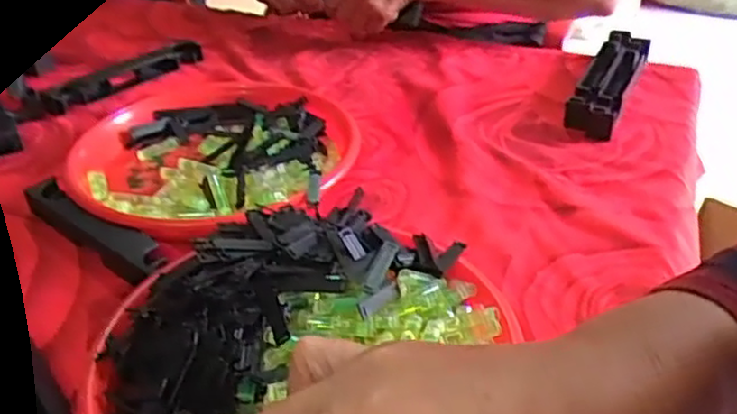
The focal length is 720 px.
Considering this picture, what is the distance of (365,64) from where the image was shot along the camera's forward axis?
2.719ft

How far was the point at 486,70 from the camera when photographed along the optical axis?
823 mm

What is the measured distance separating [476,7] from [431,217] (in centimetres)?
42.5

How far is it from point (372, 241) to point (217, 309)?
0.11 m

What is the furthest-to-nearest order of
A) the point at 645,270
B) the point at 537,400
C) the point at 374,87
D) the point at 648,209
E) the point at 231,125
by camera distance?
the point at 374,87
the point at 231,125
the point at 648,209
the point at 645,270
the point at 537,400

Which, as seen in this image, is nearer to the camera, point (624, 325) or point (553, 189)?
point (624, 325)

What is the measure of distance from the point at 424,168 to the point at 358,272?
21.5 cm

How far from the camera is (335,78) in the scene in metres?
0.80

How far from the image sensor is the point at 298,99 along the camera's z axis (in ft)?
2.30

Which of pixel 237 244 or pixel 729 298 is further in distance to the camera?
pixel 237 244

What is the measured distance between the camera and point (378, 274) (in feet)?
1.51

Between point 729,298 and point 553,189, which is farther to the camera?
point 553,189

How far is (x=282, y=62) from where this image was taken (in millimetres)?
797

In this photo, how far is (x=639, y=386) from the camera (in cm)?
21.2

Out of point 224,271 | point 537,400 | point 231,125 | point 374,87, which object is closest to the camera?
point 537,400

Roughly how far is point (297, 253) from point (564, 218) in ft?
0.78

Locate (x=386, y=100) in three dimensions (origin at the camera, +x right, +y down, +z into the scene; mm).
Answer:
(19, -111, 752)

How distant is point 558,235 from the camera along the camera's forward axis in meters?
0.56

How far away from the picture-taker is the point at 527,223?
57.3 cm

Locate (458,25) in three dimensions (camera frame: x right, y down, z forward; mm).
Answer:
(119, -239, 950)

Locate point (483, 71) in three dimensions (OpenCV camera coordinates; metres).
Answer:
(0.132, -0.154, 0.820)

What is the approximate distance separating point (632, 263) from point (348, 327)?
0.23 metres

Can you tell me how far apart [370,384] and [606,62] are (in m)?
0.68
